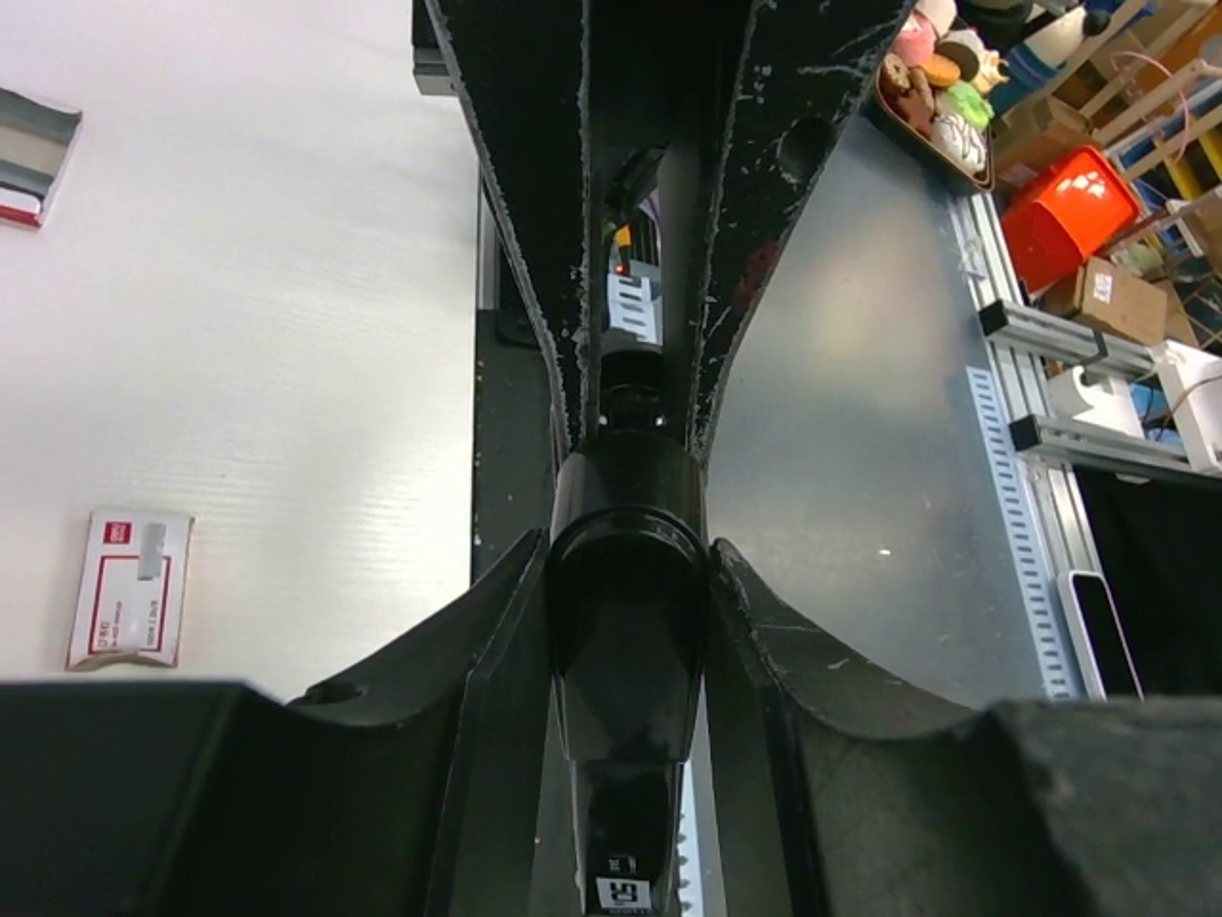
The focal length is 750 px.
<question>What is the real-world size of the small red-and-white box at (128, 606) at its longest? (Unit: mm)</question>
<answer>The overall length of the small red-and-white box at (128, 606) works out to 65 mm.</answer>
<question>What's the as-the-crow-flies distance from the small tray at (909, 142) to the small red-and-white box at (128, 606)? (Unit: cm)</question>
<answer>Going straight from the small tray at (909, 142) to the small red-and-white box at (128, 606) covers 79.7 cm.</answer>
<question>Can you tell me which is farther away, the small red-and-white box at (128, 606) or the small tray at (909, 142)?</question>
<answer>For the small red-and-white box at (128, 606) versus the small tray at (909, 142), the deeper object is the small tray.</answer>
